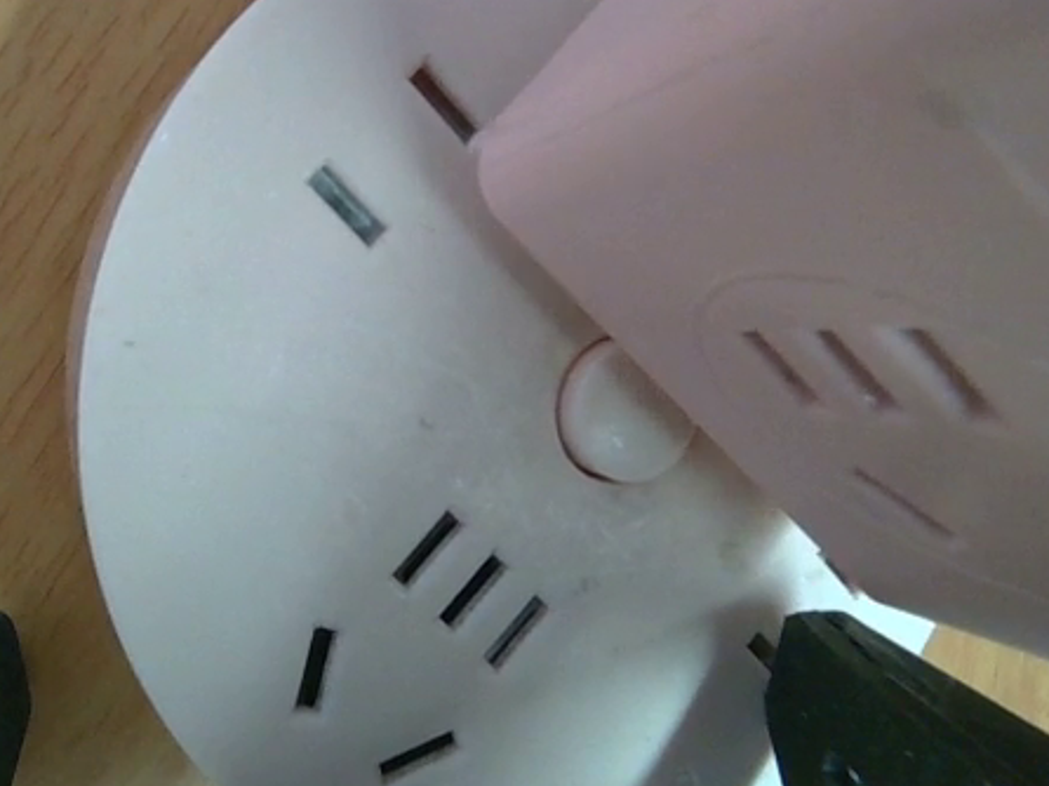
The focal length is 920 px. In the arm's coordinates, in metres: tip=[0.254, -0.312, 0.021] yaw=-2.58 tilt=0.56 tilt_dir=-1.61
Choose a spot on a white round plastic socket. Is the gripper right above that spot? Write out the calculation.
White round plastic socket: pixel (452, 657)
Spot straight below the gripper: (396, 660)
Error right in the image ≈ 0.001 m
Error up in the image ≈ 0.004 m
Image right, in the arm's axes = (cos(yaw), sin(yaw)) = (cos(-2.58), sin(-2.58)) = (-0.846, -0.533)
Image up, in the arm's axes = (-sin(yaw), cos(yaw)) = (0.533, -0.846)
Move = error right × image right + error up × image up = 0.001 × (-0.846, -0.533) + 0.004 × (0.533, -0.846) = (0.001, -0.004) m
Target = tip + move = (0.254, -0.312) + (0.001, -0.004) = (0.255, -0.316) m
Length of the move = √(0.001² + (-0.004)²) = 0.004 m
Lined up (within 0.02 m)? 0.004 < 0.02, so yes
